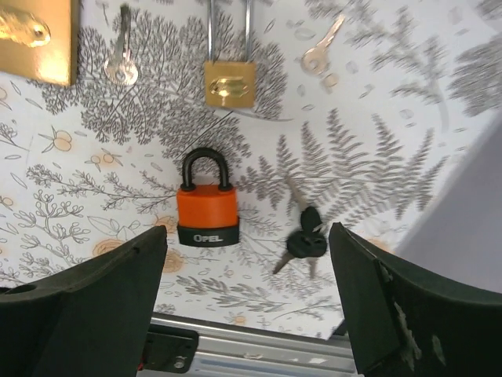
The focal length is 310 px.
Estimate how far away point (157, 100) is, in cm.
19.3
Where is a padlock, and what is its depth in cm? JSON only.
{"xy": [208, 210], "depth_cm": 21.2}
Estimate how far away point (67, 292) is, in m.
0.071
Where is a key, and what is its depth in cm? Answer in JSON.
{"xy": [121, 70], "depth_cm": 18.3}
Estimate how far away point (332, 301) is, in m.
0.304
